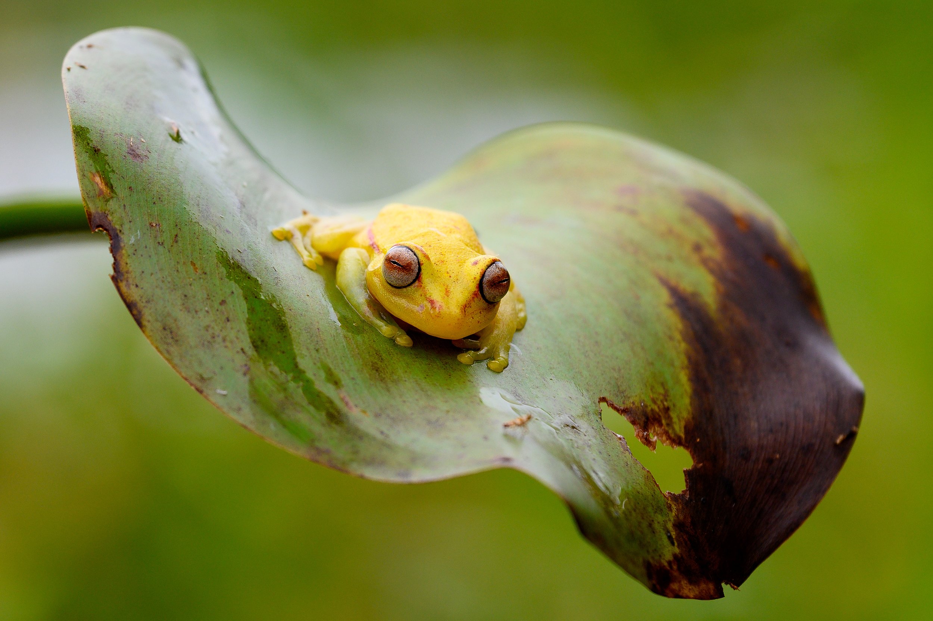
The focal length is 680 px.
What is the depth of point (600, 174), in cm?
8.6
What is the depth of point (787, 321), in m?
0.078
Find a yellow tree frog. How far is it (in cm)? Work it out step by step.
Location: (418, 276)
Edges: (291, 220), (523, 326)
Apparent size = √((523 - 291)² + (326 - 220)²) = 255 px
Actual size ≈ 2.7 cm
Depth = focal length · actual size / apparent size = 680 · 2.7 / 255 = 7.2 cm
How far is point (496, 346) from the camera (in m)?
0.068
